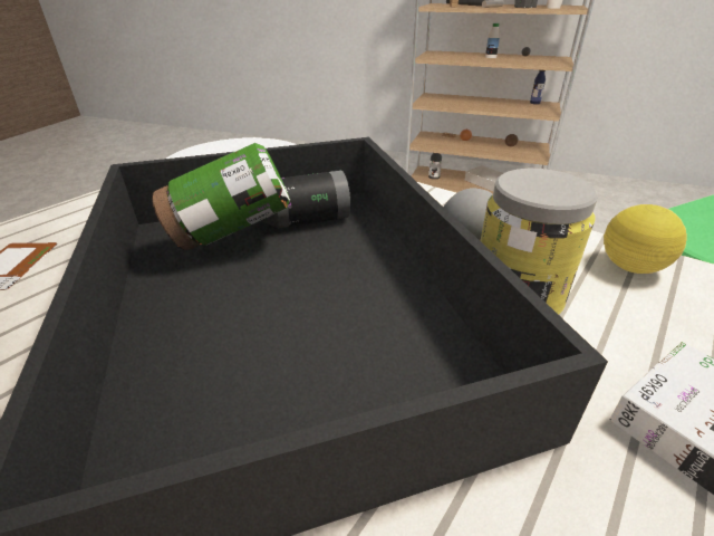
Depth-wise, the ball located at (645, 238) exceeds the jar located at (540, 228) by 72 millimeters.
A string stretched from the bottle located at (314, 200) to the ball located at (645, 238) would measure 322 millimeters.
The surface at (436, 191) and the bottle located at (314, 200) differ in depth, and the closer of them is the bottle located at (314, 200).
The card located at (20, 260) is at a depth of 448 millimeters.
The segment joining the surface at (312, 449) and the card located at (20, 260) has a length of 430 millimeters.
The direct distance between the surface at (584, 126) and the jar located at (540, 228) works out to 2572 millimeters.
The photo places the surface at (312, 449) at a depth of 192 millimeters.
